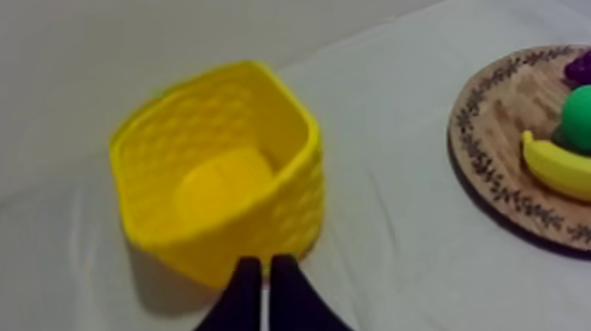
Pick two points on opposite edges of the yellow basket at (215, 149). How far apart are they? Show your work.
Real span ≈ 18.8 cm
Edges: (122, 216), (319, 138)
Apparent span = √((319 − 122)² + (216 − 138)²) = 212 px
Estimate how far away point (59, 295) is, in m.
0.525
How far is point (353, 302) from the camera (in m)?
0.394
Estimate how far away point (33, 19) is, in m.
0.584
